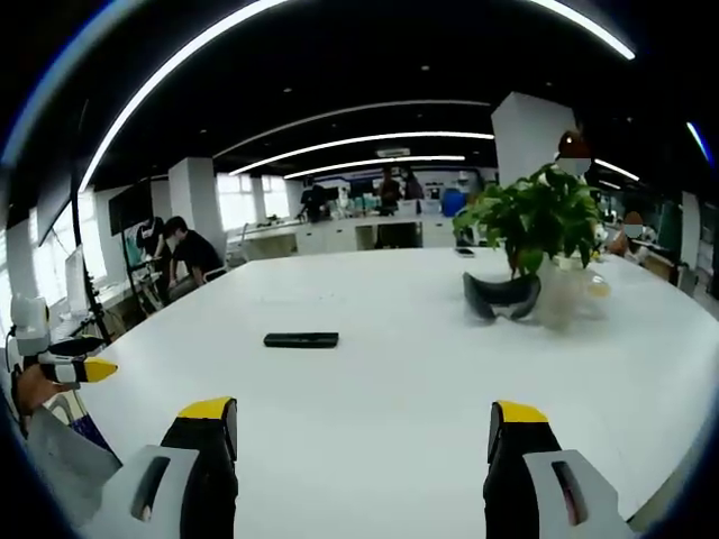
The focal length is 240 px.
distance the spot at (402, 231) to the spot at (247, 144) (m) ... 2.972
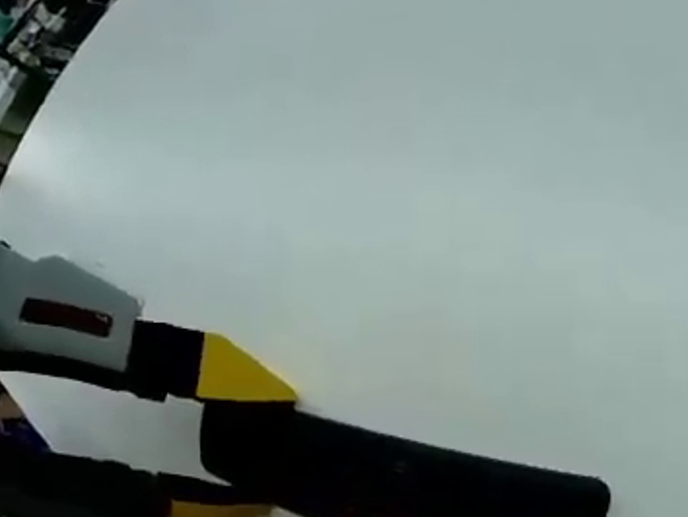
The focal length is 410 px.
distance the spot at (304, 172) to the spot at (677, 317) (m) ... 0.168
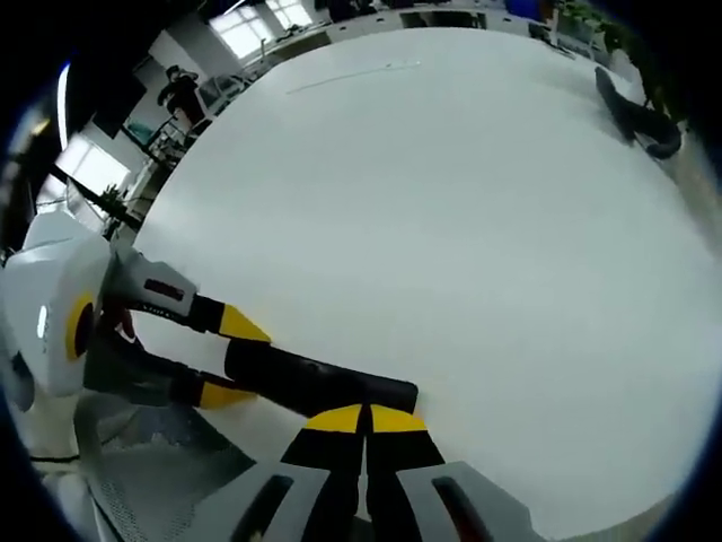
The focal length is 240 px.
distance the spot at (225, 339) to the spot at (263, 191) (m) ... 0.170
